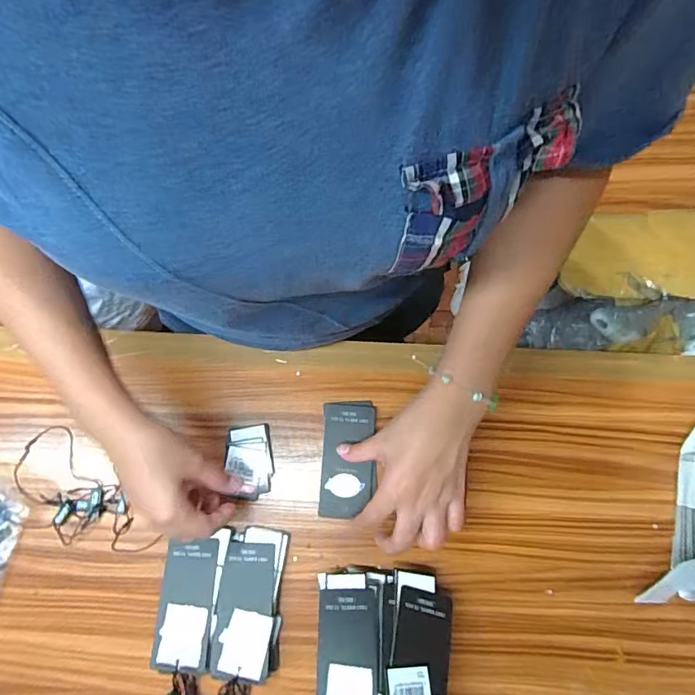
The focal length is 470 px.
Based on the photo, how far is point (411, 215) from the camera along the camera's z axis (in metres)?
0.213

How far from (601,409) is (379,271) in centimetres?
33.8

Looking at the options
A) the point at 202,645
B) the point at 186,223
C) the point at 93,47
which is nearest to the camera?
the point at 93,47

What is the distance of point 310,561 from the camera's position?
45.0 cm

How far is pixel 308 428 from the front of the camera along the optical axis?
0.476 m

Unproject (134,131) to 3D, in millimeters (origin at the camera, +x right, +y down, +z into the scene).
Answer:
(-83, -83, 180)

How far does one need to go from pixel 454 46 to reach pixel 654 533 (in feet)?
1.586

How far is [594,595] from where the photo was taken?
1.473ft

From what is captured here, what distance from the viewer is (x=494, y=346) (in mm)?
358

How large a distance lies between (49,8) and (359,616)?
0.439m

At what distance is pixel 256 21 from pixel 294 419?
37.2cm

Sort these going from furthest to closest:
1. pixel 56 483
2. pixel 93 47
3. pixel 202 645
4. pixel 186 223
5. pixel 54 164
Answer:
pixel 56 483 > pixel 202 645 > pixel 186 223 > pixel 54 164 > pixel 93 47

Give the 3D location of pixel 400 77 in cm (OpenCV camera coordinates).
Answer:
(1.9, -9.8, 17.3)

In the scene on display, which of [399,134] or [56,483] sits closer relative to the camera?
[399,134]

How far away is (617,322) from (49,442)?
65.4 cm

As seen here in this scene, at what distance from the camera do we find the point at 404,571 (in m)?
0.425

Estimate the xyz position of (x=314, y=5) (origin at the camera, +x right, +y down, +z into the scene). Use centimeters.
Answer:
(-1.1, -11.0, 15.4)

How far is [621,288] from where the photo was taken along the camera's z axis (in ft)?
1.652

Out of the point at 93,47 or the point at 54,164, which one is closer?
the point at 93,47

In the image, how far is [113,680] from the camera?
43.3cm

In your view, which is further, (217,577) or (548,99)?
(217,577)

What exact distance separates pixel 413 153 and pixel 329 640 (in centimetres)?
39.0

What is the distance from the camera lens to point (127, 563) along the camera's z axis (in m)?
0.451
